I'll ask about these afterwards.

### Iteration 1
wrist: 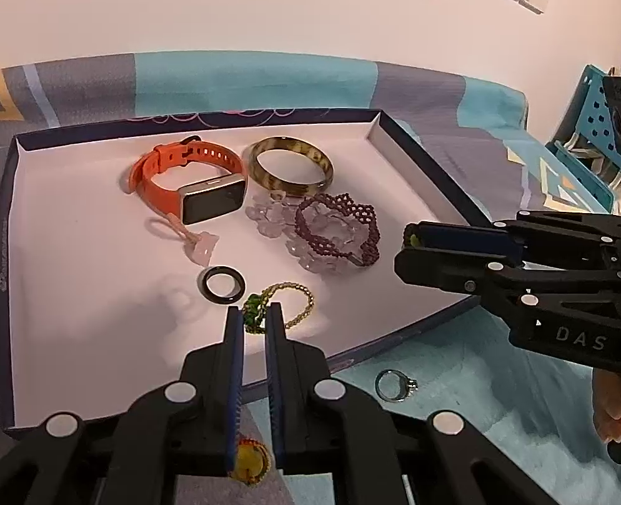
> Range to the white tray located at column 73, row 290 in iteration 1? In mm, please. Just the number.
164

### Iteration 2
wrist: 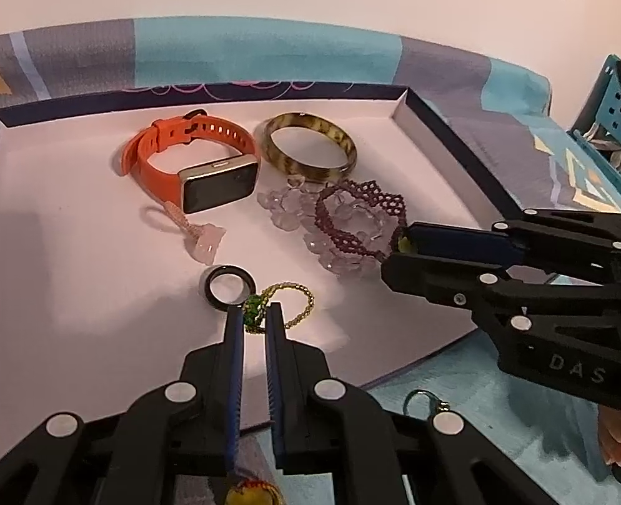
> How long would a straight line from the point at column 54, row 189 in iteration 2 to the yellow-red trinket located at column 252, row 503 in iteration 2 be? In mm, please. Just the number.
173

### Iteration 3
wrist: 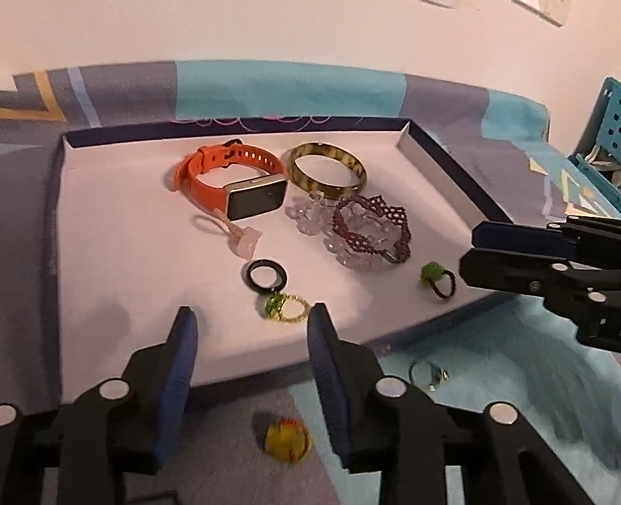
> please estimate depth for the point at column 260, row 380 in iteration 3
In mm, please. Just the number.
148
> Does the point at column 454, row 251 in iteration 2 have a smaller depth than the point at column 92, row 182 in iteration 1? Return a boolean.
True

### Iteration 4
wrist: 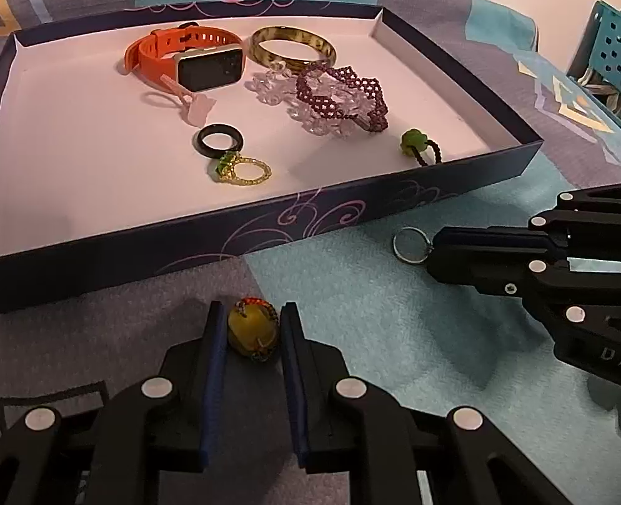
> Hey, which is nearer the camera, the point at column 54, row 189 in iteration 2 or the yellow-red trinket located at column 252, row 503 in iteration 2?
yellow-red trinket located at column 252, row 503 in iteration 2
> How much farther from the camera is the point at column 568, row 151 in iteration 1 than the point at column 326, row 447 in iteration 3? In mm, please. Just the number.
607
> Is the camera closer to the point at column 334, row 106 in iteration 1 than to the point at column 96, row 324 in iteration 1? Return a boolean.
False
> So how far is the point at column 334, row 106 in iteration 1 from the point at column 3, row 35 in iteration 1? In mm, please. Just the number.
323
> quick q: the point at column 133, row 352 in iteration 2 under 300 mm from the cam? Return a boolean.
True
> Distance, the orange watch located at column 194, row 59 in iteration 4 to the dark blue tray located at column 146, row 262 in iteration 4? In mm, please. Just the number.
122
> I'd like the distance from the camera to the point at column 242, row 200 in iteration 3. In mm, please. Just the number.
226
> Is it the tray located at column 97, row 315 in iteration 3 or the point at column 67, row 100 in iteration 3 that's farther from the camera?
point at column 67, row 100 in iteration 3
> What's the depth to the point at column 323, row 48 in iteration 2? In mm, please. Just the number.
302
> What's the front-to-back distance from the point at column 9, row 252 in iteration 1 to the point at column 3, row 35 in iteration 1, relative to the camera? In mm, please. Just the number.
32
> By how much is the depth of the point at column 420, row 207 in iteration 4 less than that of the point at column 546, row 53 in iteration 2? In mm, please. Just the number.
292
